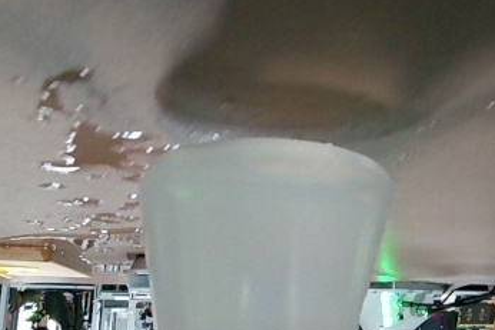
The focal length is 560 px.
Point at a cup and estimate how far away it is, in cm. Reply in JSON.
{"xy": [263, 227], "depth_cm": 11.9}
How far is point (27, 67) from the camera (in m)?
0.12
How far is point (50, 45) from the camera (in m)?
0.11
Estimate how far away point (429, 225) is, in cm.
34.8
